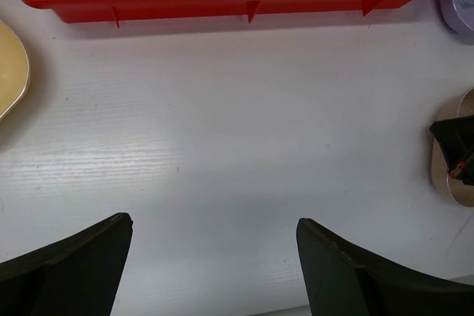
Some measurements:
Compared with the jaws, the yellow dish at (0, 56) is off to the left.
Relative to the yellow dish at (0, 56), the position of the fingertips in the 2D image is lower.
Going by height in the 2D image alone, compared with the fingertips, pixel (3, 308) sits lower.
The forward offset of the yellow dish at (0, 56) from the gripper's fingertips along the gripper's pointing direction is 9 inches.
